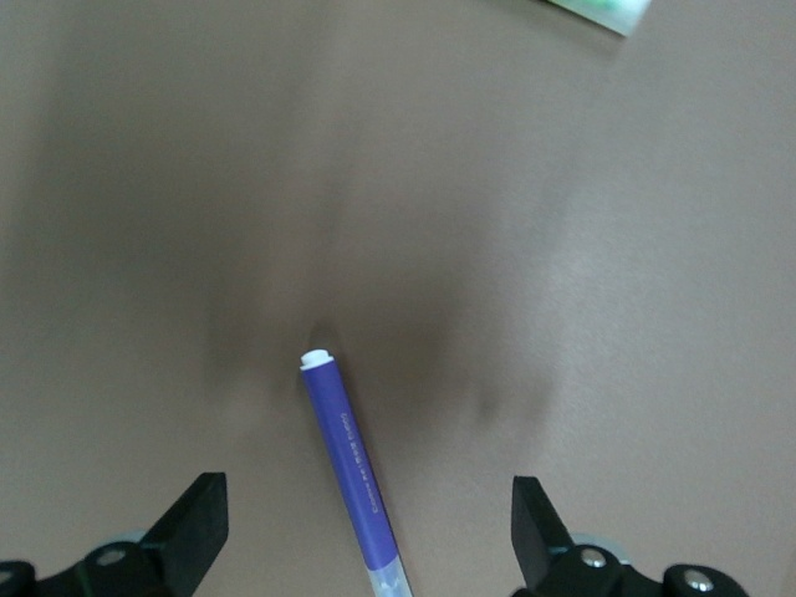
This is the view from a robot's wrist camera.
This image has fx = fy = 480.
Looking through the wrist camera, the vertical separation between the gripper's forward line and the purple pen located at column 319, row 367 is 32 mm up.
The purple pen located at column 319, row 367 is positioned to the gripper's left.
In the pointing direction, the distance still to close between the jaws and the purple pen located at column 319, row 367 is 41 mm.
